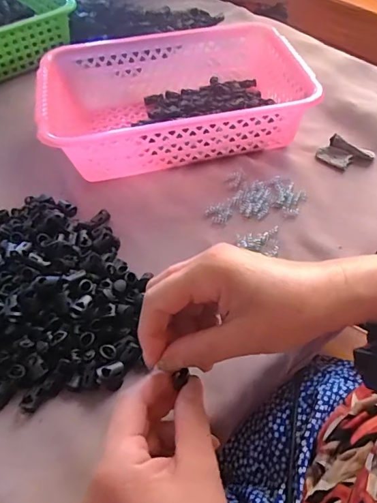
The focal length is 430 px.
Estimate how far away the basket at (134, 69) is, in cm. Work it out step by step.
Edges: (35, 121), (321, 85)
Real span: about 34.9 cm
Span in the image = sqrt((321 - 35)^2 + (121 - 85)^2) = 288 px
Distance from the camera = focal length * real span / span in the image = 430 * 34.9 / 288 = 52.1 cm
